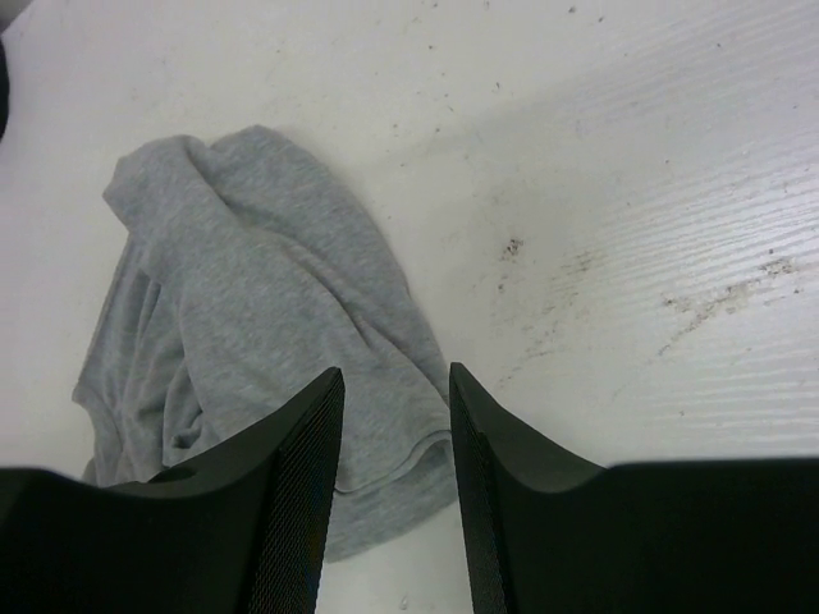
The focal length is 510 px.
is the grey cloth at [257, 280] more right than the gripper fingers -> Nope.
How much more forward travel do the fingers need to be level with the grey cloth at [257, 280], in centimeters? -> 9.1 cm.
